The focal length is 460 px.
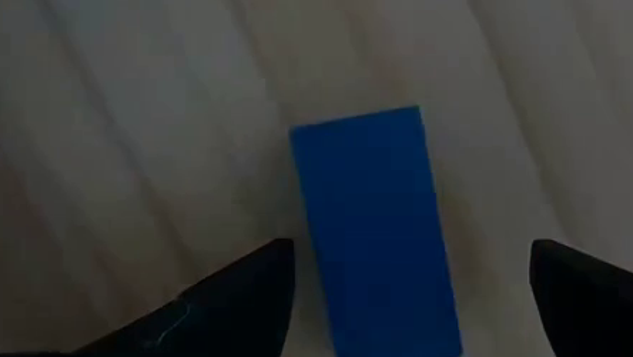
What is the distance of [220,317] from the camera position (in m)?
0.070

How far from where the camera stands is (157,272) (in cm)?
12.1

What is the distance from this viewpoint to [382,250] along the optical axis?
0.104m

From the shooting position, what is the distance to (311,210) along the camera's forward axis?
0.337ft

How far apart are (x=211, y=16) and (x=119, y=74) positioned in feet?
0.087

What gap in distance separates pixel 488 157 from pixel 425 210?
3.2 centimetres

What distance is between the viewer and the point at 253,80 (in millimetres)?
120

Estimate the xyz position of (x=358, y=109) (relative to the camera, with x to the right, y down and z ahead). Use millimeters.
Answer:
(11, -18, 121)

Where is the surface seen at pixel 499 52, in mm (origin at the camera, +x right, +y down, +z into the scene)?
(50, -35, 122)

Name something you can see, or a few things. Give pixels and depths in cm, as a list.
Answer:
- blue bar block (375, 246): 10.3 cm

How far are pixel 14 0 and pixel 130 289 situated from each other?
7.3 centimetres

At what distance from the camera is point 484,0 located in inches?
4.77

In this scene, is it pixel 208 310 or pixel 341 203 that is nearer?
pixel 208 310

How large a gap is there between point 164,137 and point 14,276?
0.048 m

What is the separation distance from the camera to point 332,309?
0.104 meters

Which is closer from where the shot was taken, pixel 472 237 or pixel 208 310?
pixel 208 310

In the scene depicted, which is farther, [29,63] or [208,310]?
[29,63]

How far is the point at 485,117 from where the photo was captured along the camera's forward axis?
122mm
